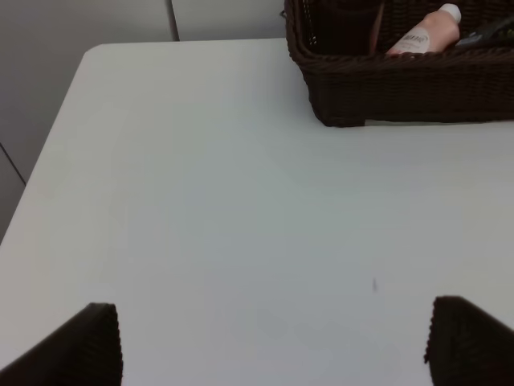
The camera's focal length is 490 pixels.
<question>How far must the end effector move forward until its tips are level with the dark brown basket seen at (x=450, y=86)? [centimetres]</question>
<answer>39.1</answer>
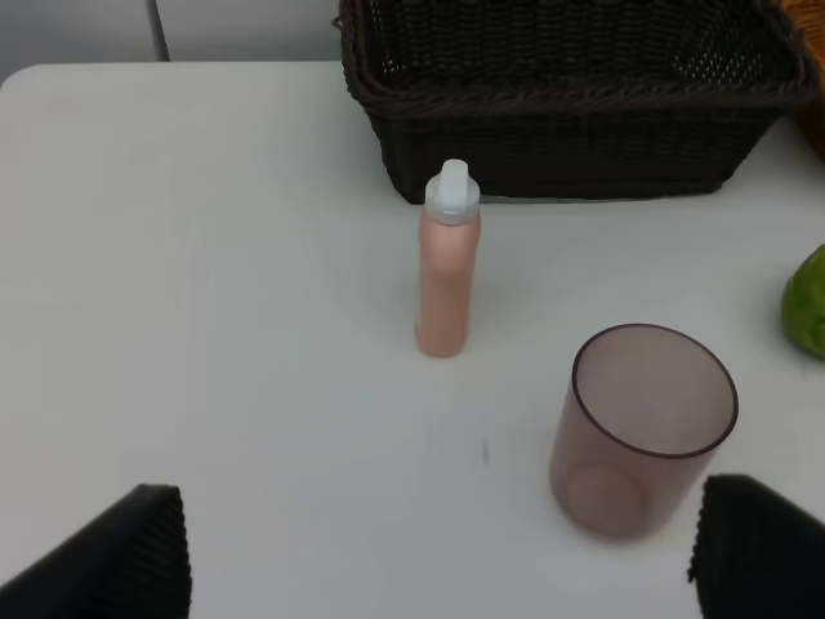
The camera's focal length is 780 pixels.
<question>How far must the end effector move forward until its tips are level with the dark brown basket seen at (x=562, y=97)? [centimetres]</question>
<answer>38.2</answer>
